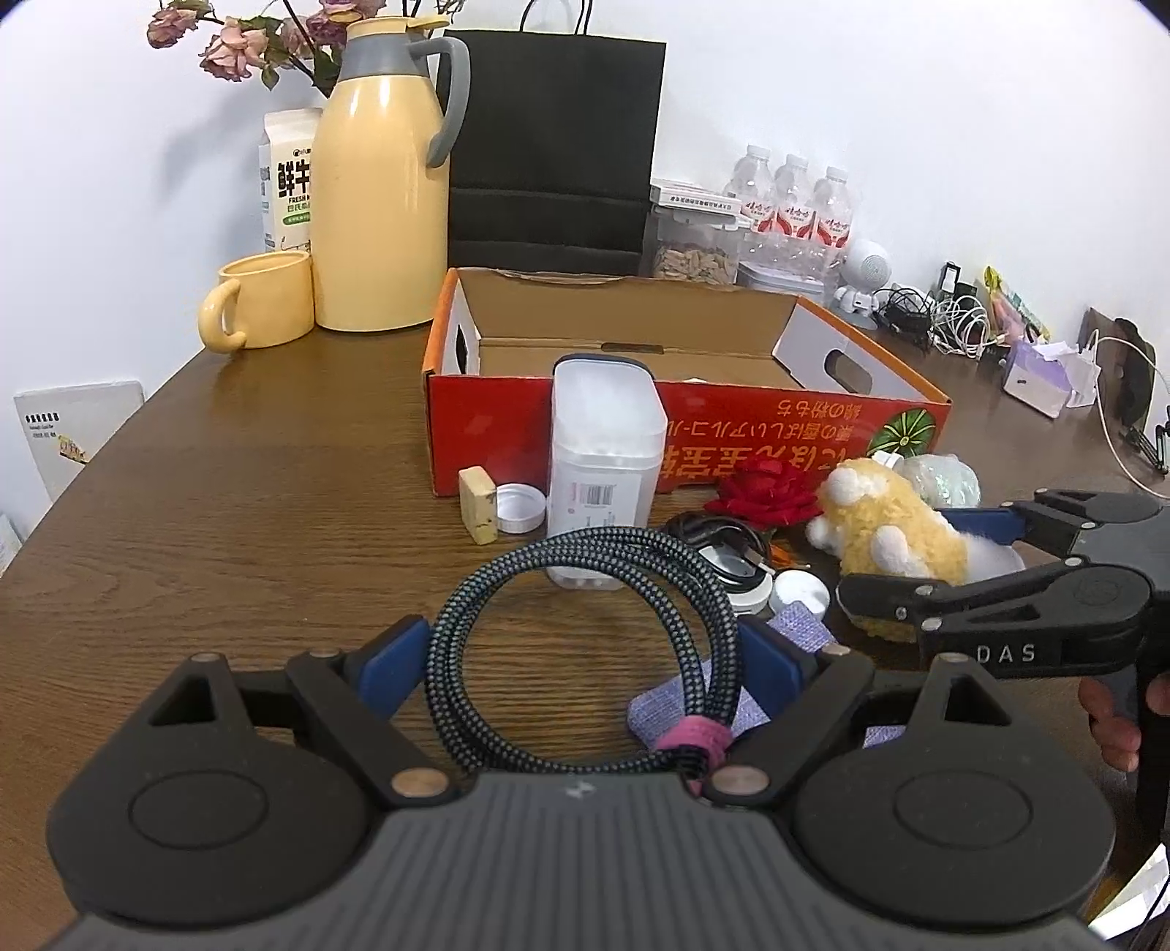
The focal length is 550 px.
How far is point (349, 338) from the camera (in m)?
0.47
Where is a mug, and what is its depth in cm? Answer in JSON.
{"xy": [262, 302], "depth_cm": 42.1}
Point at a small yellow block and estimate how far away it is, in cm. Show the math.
Position in the image: (477, 490)
Opposite edges: (476, 467), (480, 544)
Apparent span = sqrt((480 - 476)^2 + (544 - 467)^2) = 77 px
Real span: about 3.7 cm
Depth = focal length * real span / apparent span = 550 * 3.7 / 77 = 26.4 cm
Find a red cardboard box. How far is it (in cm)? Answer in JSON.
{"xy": [753, 371], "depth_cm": 48.3}
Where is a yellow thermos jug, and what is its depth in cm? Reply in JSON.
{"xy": [384, 140], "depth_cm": 38.4}
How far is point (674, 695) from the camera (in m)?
0.19
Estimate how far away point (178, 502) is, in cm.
25.8
